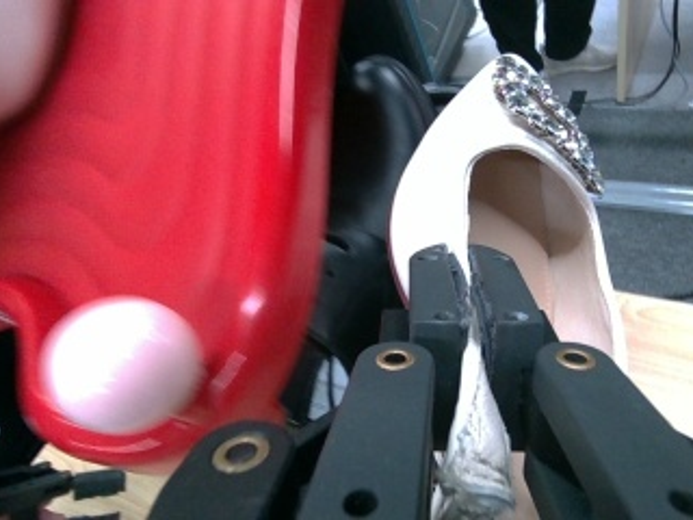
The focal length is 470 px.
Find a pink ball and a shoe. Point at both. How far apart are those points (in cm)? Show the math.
Pink ball: pixel (122, 362), depth ≈ 10.6 cm
Shoe: pixel (596, 59), depth ≈ 160.5 cm
Difference across the image ≈ 97.9 cm
Depth difference = 160.5 − 10.6 = 149.9 cm
Straight-line distance = √(difference across the image² + depth difference²) = √(97.9² + 149.9²) = 179.0 cm
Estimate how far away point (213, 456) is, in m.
0.057
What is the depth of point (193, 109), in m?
0.164
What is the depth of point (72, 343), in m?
0.106
